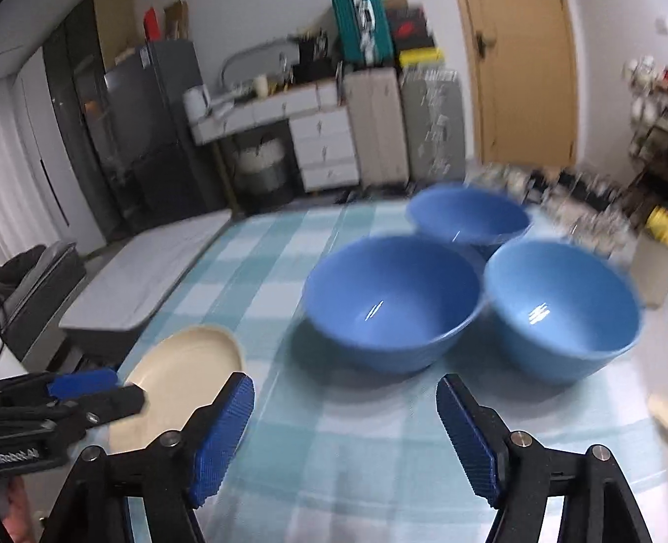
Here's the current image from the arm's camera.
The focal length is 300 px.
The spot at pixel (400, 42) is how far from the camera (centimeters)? 130.9cm
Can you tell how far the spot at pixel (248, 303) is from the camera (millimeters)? 420mm
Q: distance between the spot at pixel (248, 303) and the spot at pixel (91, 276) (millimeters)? 1580mm
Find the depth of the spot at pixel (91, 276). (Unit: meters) 1.347m
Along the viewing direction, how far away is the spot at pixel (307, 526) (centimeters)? 17.0cm
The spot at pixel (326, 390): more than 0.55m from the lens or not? no
